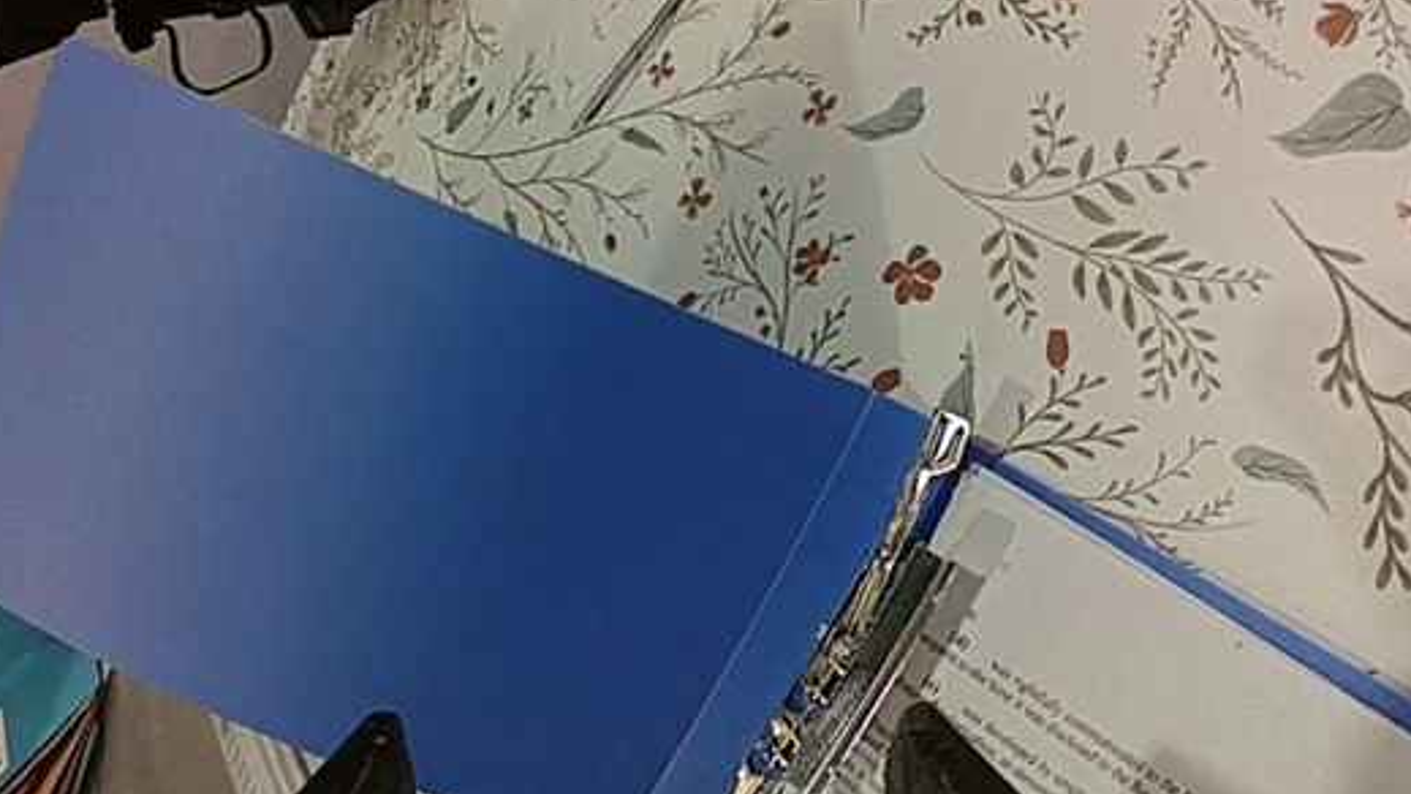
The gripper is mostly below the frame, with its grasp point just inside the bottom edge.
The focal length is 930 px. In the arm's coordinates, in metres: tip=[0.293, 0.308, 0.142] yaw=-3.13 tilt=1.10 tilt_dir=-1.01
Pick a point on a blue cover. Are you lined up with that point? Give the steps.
Blue cover: at (322, 452)
Where the gripper would land if it went straight down: (1075, 684)
Error right in the image ≈ -0.128 m
Error up in the image ≈ 0.062 m
Image right, in the arm's axes = (cos(yaw), sin(yaw)) = (cos(-3.13), sin(-3.13)) = (-1.000, -0.012)
Image up, in the arm's axes = (-sin(yaw), cos(yaw)) = (0.012, -1.000)
Move = error right × image right + error up × image up = -0.128 × (-1.000, -0.012) + 0.062 × (0.012, -1.000) = (0.129, -0.060) m
Target = tip + move = (0.293, 0.308) + (0.129, -0.060) = (0.422, 0.248) m
Length of the move = √(0.129² + (-0.060)²) = 0.142 m
Lined up (within 0.02 m)? 0.142 ≥ 0.02, so no
